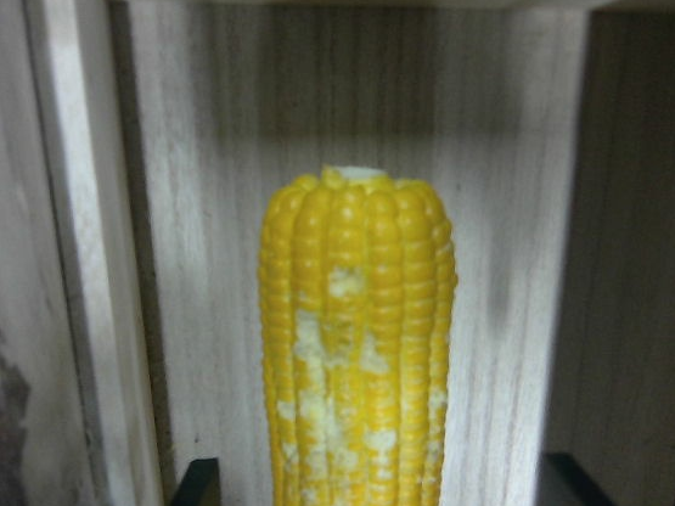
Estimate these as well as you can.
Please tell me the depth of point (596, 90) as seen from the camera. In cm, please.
17.2 cm
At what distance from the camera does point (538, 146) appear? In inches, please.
6.9 in
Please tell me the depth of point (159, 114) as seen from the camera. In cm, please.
15.1 cm
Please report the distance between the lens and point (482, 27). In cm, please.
16.2 cm
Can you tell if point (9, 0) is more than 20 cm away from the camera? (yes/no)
no
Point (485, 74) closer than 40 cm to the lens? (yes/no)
yes
